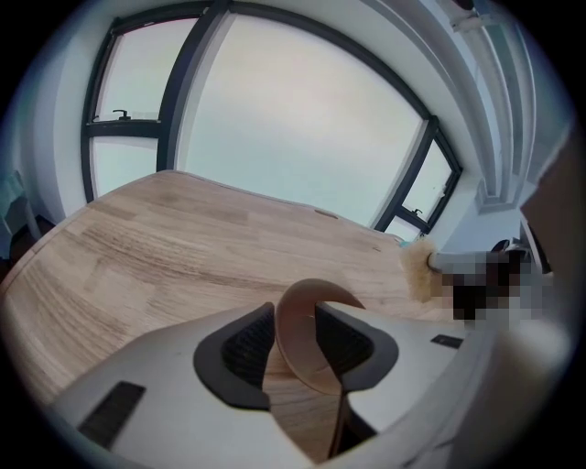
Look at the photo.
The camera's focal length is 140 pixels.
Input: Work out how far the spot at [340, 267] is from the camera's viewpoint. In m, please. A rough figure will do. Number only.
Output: 0.28
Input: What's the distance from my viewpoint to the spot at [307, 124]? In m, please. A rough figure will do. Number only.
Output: 0.65
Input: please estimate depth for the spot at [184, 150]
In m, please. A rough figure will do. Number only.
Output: 0.61
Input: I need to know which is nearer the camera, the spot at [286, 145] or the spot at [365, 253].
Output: spot at [365, 253]
